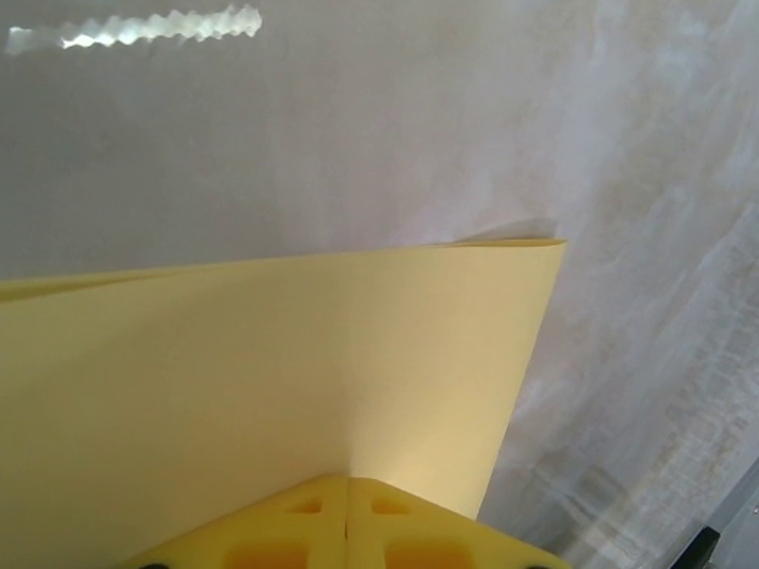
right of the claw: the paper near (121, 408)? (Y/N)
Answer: N
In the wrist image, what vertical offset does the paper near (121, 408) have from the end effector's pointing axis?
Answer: Up: 36mm
